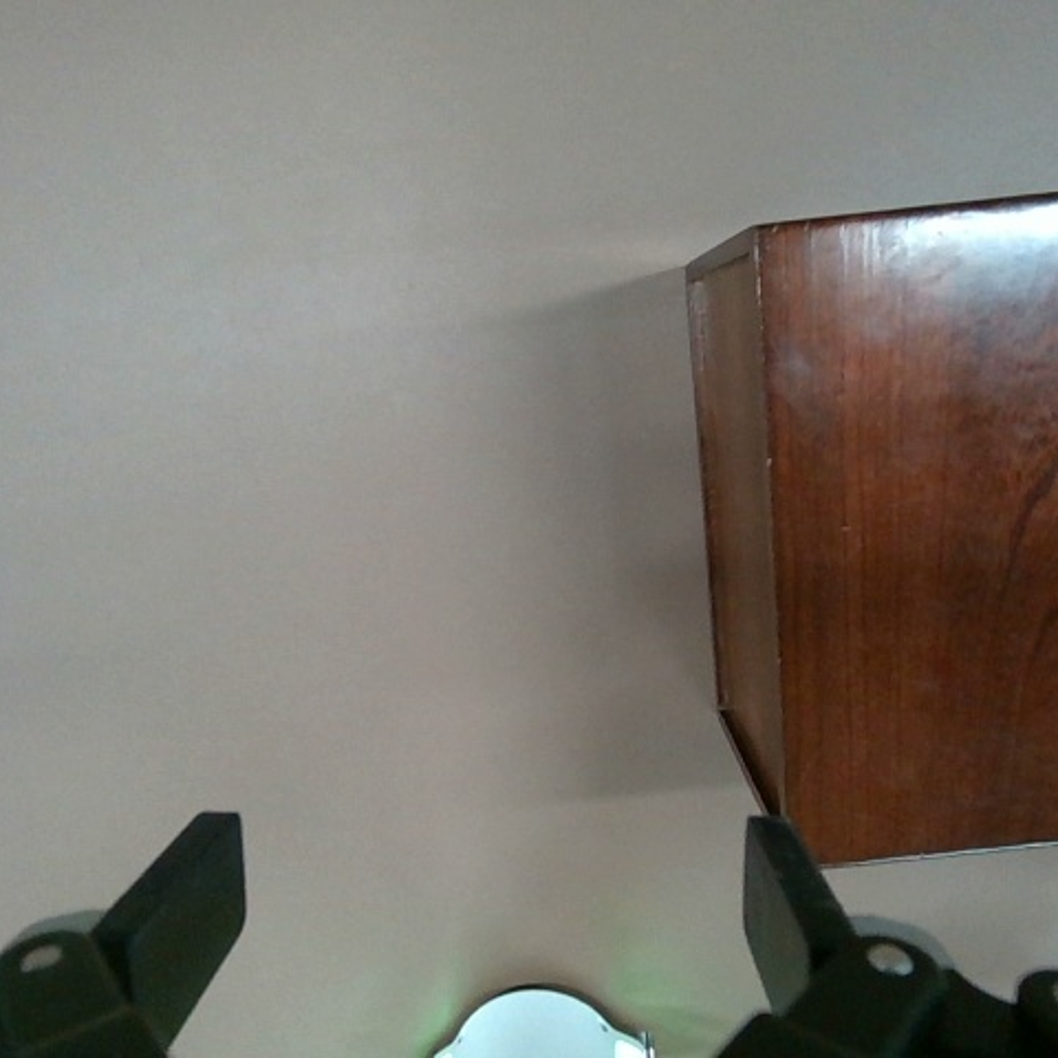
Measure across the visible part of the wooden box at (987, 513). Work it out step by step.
Physical size ≈ 33.7 cm
Opposite edges: (963, 206), (1013, 843)
Size in pixels = √((1013 - 963)² + (843 - 206)²) = 639 px
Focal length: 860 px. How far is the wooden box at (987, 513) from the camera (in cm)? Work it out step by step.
Distance = focal length × physical size / size in pixels = 860 × 33.7 / 639 = 45.4 cm
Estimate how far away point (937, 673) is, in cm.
44.7
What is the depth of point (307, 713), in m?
0.681
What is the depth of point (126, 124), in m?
0.588
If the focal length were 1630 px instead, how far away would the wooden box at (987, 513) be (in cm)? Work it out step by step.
Distance = focal length × physical size / size in pixels = 1630 × 33.7 / 639 = 86.0 cm
